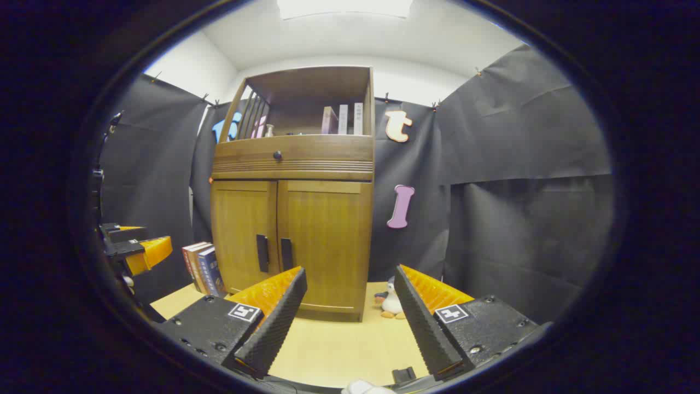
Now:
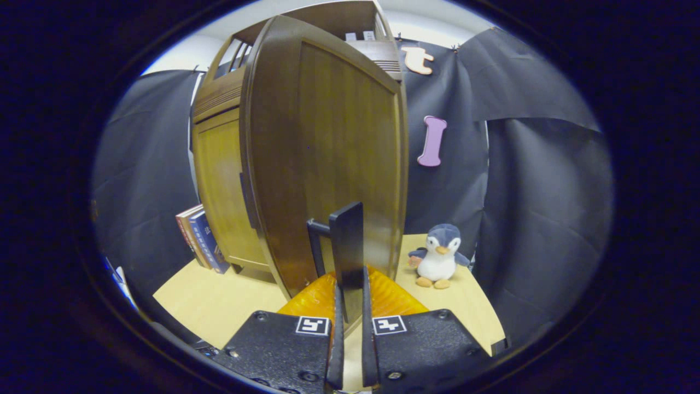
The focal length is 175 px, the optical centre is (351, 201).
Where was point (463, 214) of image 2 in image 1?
[427, 265]
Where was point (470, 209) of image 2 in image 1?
[433, 261]
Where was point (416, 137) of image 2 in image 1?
[387, 204]
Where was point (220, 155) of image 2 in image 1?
[238, 214]
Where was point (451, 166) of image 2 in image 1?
[417, 226]
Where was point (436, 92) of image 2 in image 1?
[409, 159]
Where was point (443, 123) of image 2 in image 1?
[411, 190]
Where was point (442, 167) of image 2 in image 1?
[408, 228]
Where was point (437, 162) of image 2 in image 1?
[404, 224]
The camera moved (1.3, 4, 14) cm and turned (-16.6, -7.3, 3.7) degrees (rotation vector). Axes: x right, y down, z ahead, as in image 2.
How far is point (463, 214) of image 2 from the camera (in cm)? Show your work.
In image 1: (427, 265)
Lens distortion: too large to triangulate
Estimated depth ~ 61.3 cm
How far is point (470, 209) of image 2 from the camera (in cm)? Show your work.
In image 1: (433, 261)
Lens distortion: too large to triangulate
Estimated depth ~ 60.0 cm
